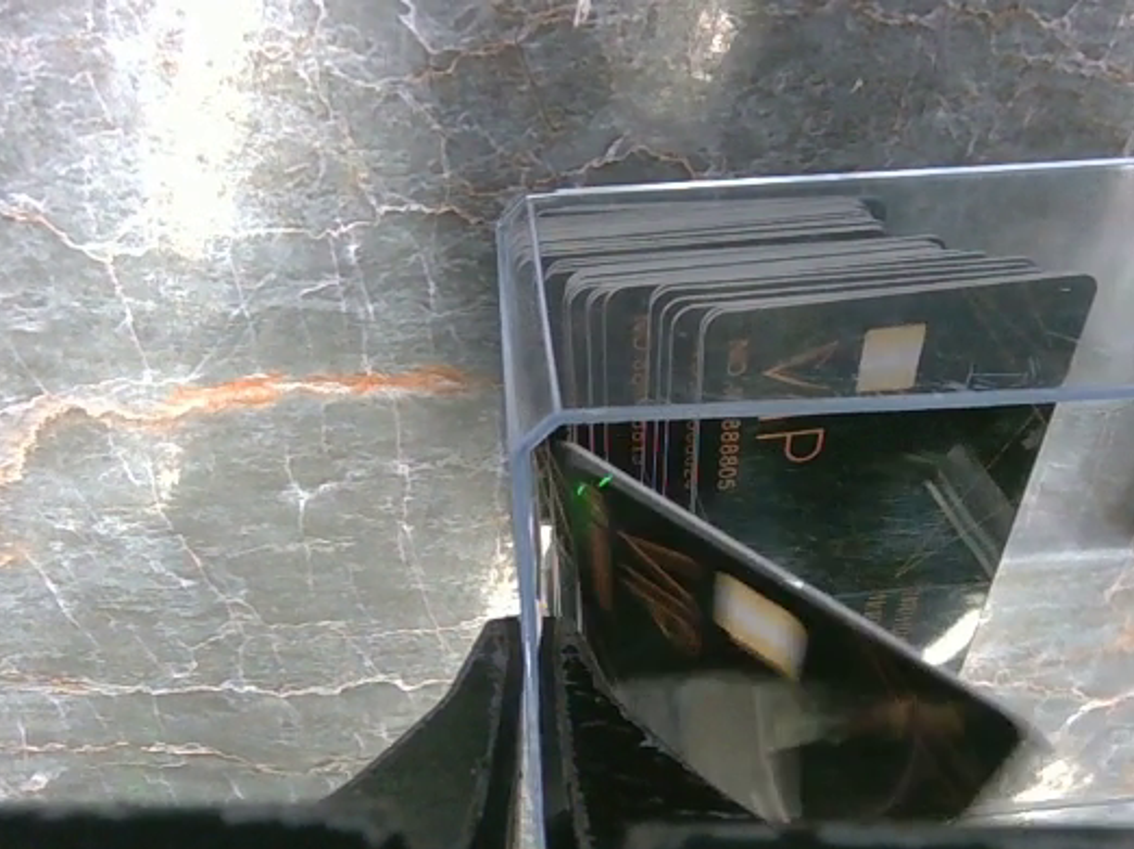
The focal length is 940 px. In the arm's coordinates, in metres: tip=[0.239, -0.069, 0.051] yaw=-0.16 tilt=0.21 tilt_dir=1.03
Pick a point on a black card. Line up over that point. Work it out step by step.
Black card: pixel (668, 596)
Where the gripper would land: (515, 472)
Error right in the picture ≈ 0.023 m
Error up in the picture ≈ 0.001 m
Picture right, in the arm's axes = (cos(yaw), sin(yaw)) = (cos(-0.16), sin(-0.16)) = (0.987, -0.159)
Picture up, in the arm's axes = (-sin(yaw), cos(yaw)) = (0.159, 0.987)
Move = error right · picture right + error up · picture up = 0.023 · (0.987, -0.159) + 0.001 · (0.159, 0.987) = (0.023, -0.003) m
Target = tip + move = (0.239, -0.069) + (0.023, -0.003) = (0.262, -0.072) m
Length of the move = √(0.023² + (-0.003)²) = 0.023 m
Lined up already (within 0.02 m)? 0.023 ≥ 0.02, so no
